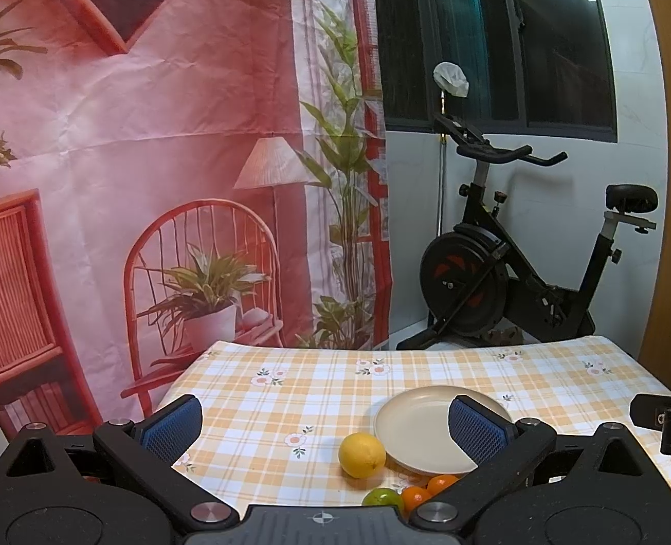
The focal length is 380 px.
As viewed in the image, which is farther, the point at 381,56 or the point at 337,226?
the point at 381,56

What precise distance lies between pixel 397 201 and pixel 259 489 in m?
1.552

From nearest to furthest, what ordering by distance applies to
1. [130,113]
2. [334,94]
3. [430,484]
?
[430,484] → [130,113] → [334,94]

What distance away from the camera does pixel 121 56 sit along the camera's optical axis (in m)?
0.567

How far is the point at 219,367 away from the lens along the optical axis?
2.317ft

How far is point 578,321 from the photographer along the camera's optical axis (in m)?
1.219

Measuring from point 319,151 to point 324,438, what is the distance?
0.760 m

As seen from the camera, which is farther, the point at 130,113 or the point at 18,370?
the point at 130,113

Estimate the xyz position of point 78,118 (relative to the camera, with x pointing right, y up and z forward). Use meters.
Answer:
(-0.452, 0.289, 0.536)

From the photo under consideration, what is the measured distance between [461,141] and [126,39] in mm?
1205

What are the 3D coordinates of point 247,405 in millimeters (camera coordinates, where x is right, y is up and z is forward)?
(-142, -214, 584)

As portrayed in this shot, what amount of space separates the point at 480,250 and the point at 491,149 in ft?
1.384

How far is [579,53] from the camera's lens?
4.110 feet

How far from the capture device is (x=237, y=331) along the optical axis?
2.915 ft

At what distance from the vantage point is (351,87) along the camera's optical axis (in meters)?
1.068

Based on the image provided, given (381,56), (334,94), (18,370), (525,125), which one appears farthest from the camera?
(381,56)

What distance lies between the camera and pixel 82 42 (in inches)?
19.56

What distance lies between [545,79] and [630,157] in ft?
1.867

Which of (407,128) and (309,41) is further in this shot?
(407,128)

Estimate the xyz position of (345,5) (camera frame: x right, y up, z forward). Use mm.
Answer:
(39, 844, 995)

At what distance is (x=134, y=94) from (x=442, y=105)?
5.387 feet

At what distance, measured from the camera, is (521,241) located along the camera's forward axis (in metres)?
1.648

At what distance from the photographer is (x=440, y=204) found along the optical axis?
1927 millimetres
